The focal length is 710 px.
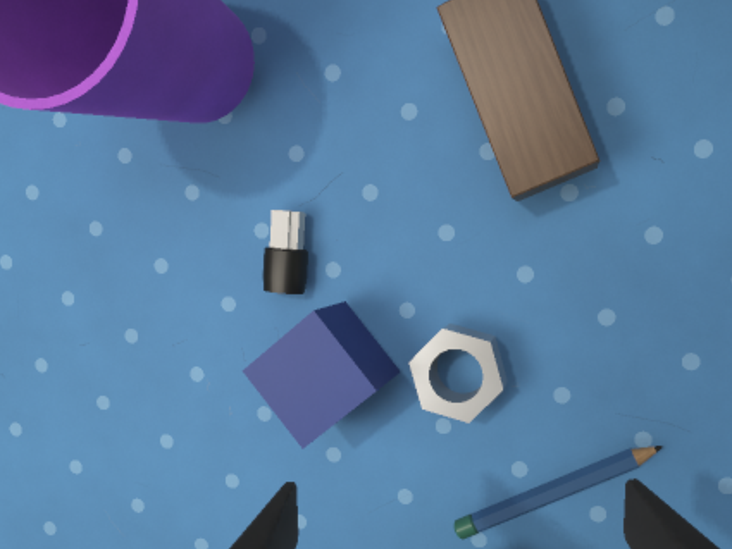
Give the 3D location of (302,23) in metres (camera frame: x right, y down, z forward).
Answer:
(-0.024, -0.099, 0.289)

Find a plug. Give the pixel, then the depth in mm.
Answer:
(286, 253), 281 mm

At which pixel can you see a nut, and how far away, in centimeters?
(440,391), 26.9 centimeters

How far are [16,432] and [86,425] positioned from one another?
38 millimetres

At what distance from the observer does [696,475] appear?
0.834ft

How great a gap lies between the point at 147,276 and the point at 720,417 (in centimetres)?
24.0

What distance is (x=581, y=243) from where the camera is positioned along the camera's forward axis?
26.2cm

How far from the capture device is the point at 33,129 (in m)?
0.327

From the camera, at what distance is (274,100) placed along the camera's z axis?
0.294 metres

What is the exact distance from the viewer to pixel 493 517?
0.884 ft

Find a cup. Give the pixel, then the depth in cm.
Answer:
(66, 12), 26.5 cm

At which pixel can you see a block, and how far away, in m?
[519,85], 0.239 m

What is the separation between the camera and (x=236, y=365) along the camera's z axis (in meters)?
0.306

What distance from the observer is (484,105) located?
0.243 metres

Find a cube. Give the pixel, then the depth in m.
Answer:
[321,370], 0.256 m

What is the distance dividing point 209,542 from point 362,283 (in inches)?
5.40

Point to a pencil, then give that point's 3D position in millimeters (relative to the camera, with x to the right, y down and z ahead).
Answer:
(553, 491), at (72, 83, 262)

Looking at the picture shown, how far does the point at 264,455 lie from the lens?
304 millimetres

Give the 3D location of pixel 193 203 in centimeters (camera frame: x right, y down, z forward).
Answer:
(-7.2, -2.9, 30.7)
